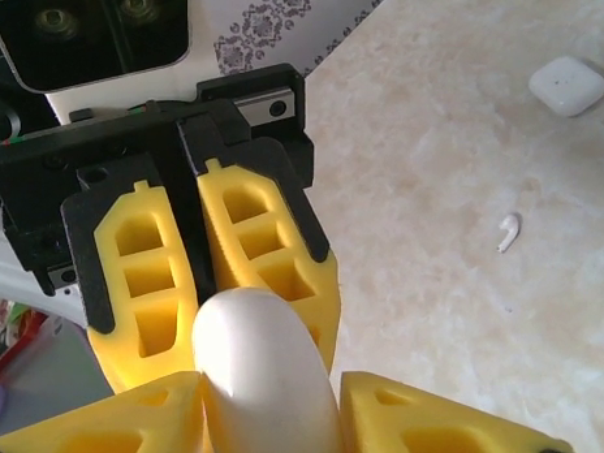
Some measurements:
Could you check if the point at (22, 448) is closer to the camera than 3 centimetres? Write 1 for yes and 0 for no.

0

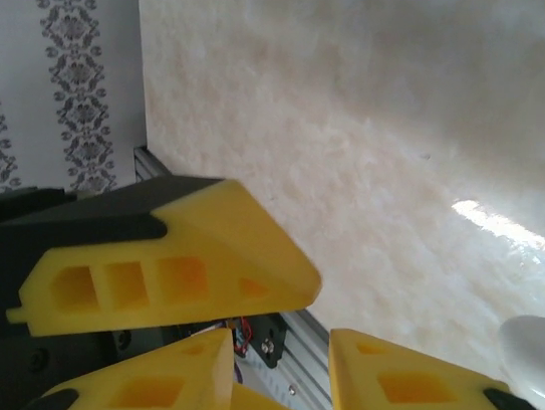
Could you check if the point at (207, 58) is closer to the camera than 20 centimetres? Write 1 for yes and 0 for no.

0

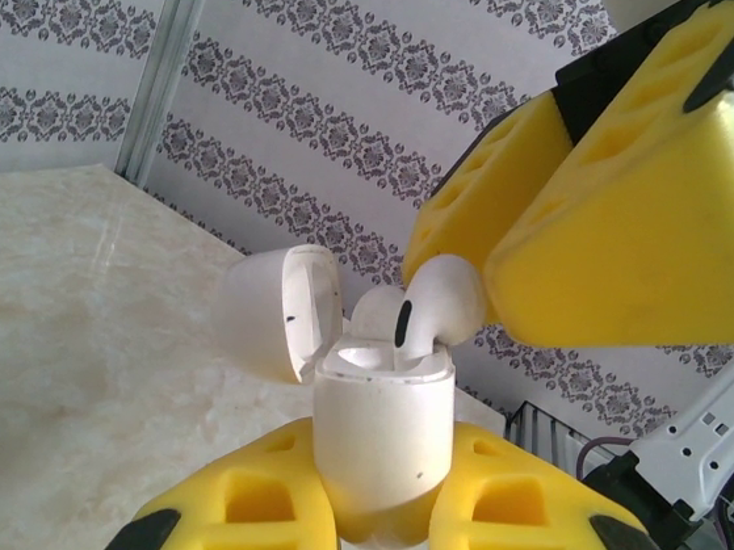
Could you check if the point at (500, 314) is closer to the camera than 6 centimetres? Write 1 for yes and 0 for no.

0

